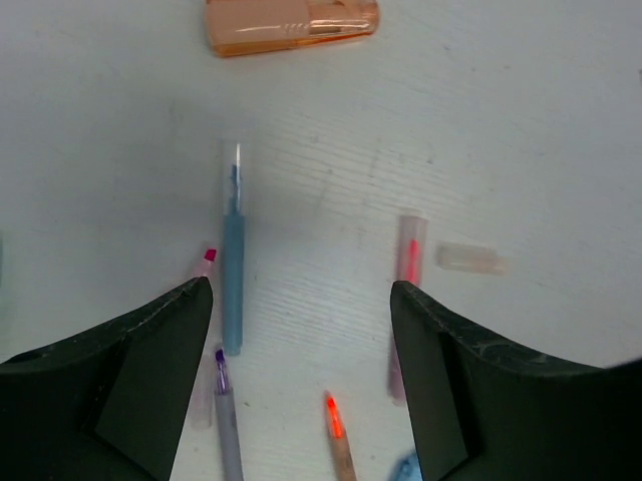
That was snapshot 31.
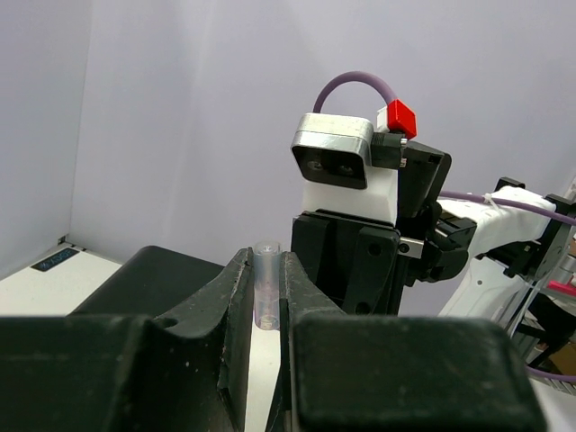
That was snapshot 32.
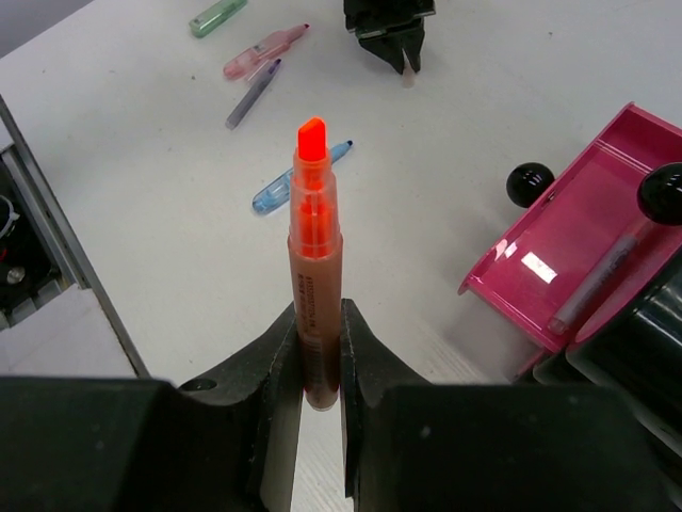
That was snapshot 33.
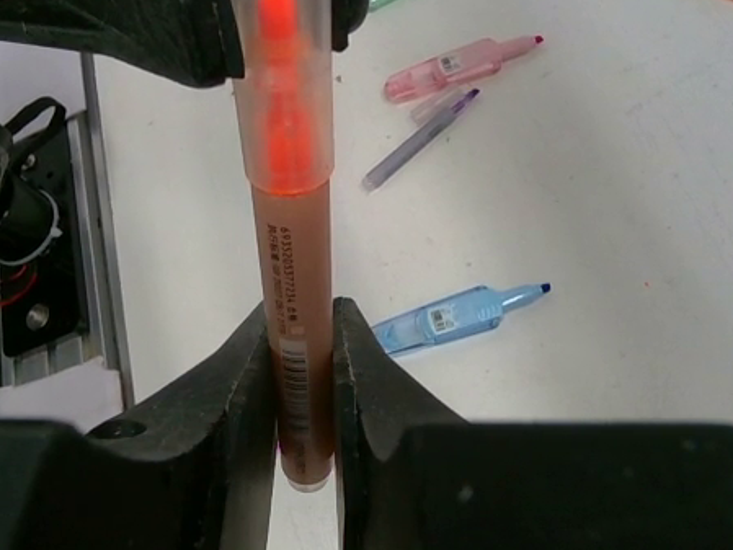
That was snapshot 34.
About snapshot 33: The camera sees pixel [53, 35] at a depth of 58.0 centimeters.
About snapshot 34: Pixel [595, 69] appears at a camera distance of 44.0 centimeters.
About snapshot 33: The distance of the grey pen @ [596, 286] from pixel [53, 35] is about 72.9 centimeters.
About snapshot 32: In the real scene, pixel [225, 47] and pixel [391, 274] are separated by 64.1 centimeters, point to point.
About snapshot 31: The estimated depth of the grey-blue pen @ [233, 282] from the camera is 21.9 centimeters.
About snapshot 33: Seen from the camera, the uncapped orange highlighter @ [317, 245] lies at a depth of 8.8 centimeters.
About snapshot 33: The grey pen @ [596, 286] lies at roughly 25.8 centimeters from the camera.
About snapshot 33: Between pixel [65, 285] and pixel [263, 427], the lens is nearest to pixel [263, 427].
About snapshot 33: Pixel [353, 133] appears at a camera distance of 43.4 centimeters.
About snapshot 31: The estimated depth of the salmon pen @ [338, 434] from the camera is 24.9 centimeters.
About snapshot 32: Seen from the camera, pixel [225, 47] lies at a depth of 69.4 centimeters.
